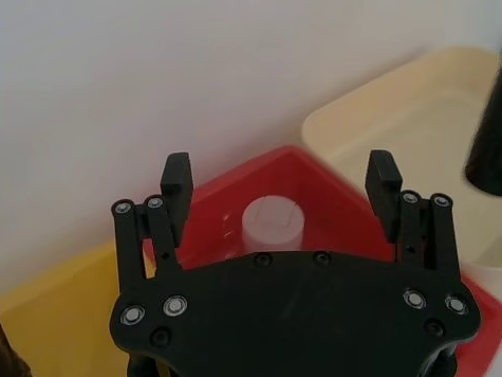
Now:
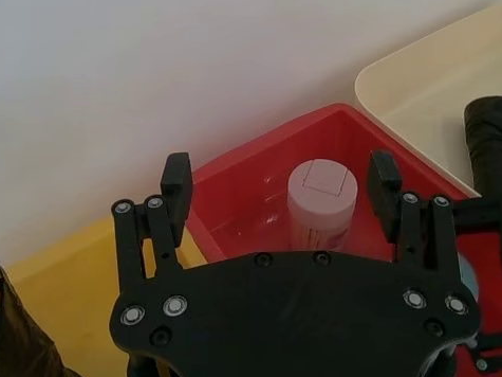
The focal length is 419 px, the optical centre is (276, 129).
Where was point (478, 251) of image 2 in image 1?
hidden
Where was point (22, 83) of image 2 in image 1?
[1, 132]
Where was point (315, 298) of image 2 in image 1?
on the gripper
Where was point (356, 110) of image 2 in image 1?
[304, 152]
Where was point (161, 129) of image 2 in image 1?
[126, 172]
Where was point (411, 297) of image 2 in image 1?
on the gripper
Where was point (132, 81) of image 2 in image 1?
[101, 128]
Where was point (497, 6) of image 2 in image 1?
[426, 58]
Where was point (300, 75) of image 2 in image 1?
[254, 121]
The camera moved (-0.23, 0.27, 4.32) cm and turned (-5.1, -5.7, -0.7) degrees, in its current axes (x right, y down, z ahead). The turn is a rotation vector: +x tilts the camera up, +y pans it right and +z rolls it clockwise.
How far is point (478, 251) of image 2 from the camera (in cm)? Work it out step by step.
Same point in image 1: hidden, so can't triangulate
Estimated depth ~ 30.0 cm
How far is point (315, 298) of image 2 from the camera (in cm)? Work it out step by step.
Same point in image 1: it moves with the camera, so can't triangulate
Estimated depth ~ 9.8 cm
